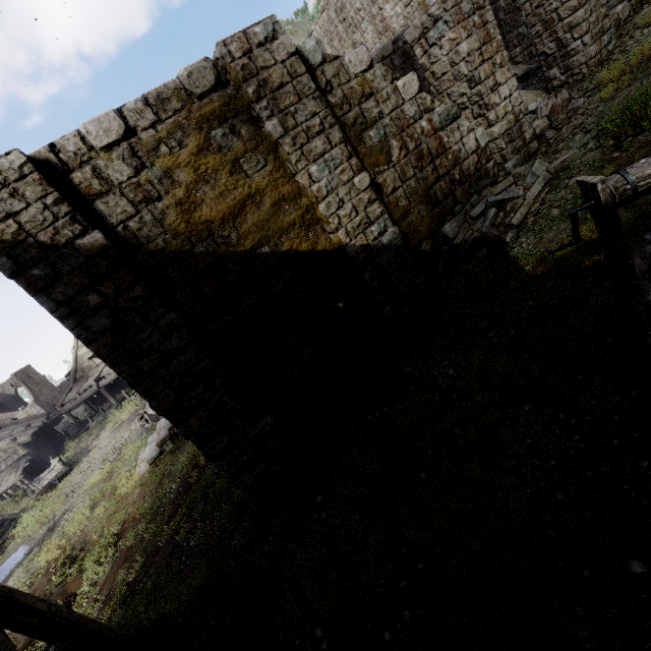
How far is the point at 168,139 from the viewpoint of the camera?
5.51 metres

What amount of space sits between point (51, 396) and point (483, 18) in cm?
5580

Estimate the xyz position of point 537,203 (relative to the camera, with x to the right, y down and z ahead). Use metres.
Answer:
(4.65, -2.66, 7.13)

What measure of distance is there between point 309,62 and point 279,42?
2.53 feet

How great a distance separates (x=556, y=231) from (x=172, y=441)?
597 inches

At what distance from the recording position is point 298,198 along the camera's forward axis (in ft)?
21.4

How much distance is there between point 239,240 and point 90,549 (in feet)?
43.4

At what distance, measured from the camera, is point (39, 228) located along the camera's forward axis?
478 cm

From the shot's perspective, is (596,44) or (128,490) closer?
(596,44)

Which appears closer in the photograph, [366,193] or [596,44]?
[366,193]

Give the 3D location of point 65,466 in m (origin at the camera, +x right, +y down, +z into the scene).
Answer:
(-16.89, 9.16, 21.16)

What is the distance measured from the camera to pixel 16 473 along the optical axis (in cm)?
2225

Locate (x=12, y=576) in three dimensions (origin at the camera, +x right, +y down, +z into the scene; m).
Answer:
(-12.25, 9.82, 12.75)

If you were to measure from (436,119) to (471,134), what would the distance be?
3.97ft

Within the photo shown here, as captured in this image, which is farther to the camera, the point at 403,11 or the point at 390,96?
the point at 403,11

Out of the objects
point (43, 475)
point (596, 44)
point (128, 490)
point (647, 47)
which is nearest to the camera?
point (647, 47)

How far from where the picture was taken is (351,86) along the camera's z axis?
268 inches

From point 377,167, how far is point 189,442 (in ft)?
39.0

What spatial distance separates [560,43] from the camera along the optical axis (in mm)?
9789

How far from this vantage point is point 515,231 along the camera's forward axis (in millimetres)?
7086

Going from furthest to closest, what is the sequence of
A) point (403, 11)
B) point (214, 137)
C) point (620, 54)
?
point (403, 11), point (620, 54), point (214, 137)

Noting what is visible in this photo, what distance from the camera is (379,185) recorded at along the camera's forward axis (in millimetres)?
7344

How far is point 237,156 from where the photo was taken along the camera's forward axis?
5977mm
